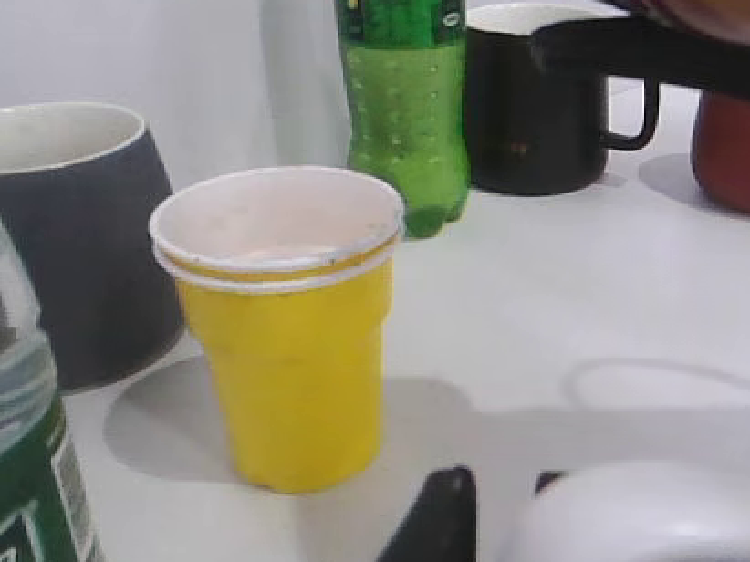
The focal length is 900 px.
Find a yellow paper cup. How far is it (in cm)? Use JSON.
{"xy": [285, 327], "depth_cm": 24.1}
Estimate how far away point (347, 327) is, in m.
0.250
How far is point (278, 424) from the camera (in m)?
0.262
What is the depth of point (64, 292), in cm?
30.4
